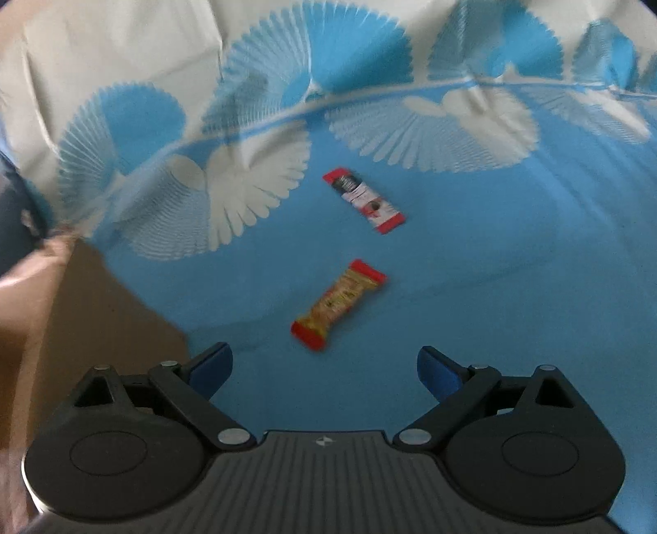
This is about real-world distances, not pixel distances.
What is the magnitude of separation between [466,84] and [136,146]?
0.453 metres

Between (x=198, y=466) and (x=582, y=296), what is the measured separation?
0.230 metres

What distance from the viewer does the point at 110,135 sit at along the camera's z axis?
1.064ft

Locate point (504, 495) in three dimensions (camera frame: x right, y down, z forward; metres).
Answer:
(0.030, 0.037, 0.036)

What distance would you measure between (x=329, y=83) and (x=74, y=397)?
0.367 m

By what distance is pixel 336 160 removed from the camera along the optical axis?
0.299 metres

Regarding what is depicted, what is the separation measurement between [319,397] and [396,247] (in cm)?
11.8

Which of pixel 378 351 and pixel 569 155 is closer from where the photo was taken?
pixel 378 351

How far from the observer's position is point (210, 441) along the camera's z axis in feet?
0.181

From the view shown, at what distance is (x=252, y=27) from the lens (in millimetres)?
281

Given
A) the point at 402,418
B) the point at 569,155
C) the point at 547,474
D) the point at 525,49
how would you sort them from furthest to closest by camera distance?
the point at 525,49
the point at 569,155
the point at 402,418
the point at 547,474

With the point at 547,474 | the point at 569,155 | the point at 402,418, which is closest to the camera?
the point at 547,474

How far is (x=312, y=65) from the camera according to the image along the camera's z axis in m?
0.305

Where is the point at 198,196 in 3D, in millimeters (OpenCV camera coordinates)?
(-146, -91, 326)

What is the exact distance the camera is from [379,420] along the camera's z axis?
154 mm

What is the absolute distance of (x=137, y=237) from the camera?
0.316 m

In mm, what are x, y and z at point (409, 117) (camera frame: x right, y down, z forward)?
(95, -180, 311)

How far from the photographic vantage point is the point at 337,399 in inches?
6.59

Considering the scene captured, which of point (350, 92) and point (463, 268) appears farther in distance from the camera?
point (350, 92)

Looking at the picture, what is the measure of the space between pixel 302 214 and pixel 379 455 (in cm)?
23.2

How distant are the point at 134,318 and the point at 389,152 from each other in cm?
26.6

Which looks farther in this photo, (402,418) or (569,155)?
(569,155)

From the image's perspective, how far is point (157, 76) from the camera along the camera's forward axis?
29.6 centimetres
